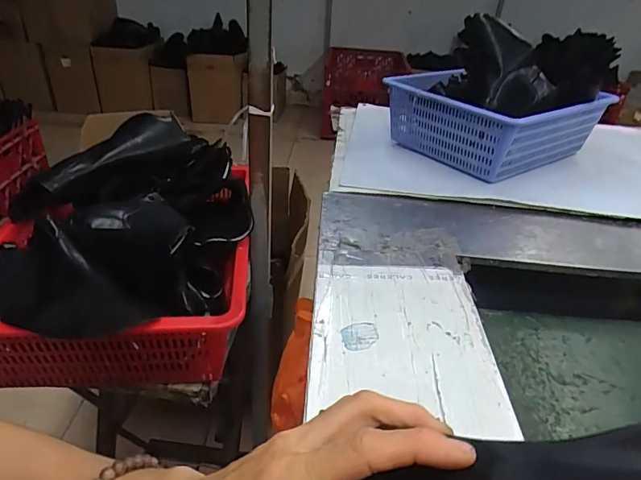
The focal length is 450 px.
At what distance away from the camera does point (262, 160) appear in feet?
2.084

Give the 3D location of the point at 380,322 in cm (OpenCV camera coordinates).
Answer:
(8.3, 11.4, 61.9)

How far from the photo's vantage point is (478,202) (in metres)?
0.913

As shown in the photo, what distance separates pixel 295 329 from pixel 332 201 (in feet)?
1.041

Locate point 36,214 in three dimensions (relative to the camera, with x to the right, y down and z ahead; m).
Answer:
(-0.442, -0.040, 0.701)

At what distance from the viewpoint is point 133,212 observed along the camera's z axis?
678 mm

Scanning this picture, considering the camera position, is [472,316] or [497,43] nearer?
[472,316]

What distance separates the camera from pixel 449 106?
95.0 centimetres

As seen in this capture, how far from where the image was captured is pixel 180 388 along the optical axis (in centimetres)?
63.2

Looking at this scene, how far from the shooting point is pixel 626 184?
1042 millimetres

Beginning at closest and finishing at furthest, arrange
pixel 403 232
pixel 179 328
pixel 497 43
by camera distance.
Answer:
pixel 179 328 < pixel 403 232 < pixel 497 43

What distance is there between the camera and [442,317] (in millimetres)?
623

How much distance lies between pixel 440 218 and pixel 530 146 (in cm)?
26.9

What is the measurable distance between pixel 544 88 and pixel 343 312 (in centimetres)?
70.1

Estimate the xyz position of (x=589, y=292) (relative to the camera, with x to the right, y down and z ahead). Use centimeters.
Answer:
(66.5, 13.1, 111.3)

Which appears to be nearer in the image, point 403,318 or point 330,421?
point 330,421

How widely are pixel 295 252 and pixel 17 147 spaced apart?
1340 millimetres

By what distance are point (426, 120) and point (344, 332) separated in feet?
1.992

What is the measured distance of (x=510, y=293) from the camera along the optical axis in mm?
1156

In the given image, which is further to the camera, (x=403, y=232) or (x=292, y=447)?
(x=403, y=232)

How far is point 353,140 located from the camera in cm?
117.1

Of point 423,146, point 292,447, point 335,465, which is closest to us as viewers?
point 335,465

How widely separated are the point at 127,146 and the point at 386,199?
500 mm
